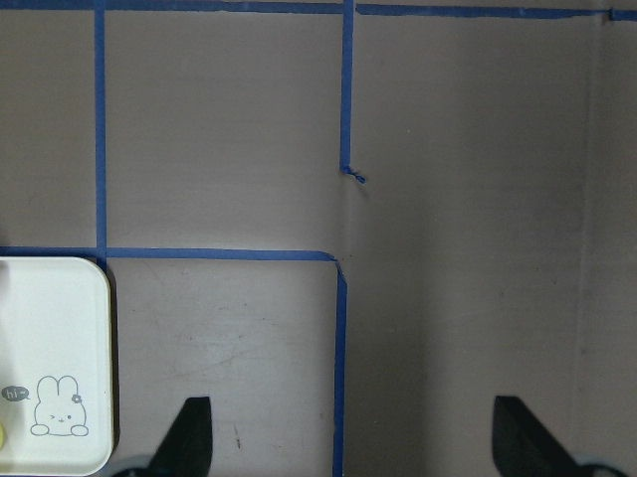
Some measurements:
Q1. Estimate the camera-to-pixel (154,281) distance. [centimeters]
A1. Roughly 46.3 centimetres from the viewpoint.

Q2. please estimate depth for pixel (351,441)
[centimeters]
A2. Around 47.3 centimetres.

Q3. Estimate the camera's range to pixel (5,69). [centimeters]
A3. Its depth is about 45.0 centimetres.

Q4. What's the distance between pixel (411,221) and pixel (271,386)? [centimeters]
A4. Estimated: 21.9 centimetres.

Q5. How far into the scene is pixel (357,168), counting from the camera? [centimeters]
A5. About 45.6 centimetres from the camera.

